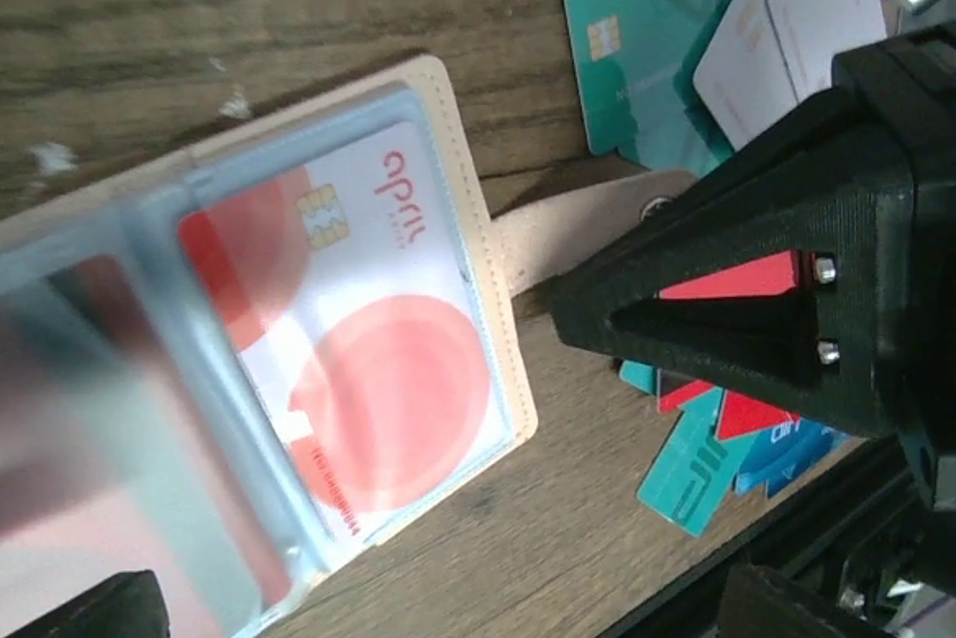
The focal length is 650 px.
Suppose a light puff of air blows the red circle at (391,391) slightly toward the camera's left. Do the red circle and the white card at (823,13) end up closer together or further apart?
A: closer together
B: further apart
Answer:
B
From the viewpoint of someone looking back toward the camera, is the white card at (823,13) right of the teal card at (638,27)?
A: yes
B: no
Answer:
B
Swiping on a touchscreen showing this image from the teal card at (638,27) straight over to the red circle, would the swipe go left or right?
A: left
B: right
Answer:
A
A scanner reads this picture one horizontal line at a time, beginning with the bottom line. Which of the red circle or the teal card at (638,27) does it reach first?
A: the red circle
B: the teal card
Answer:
A
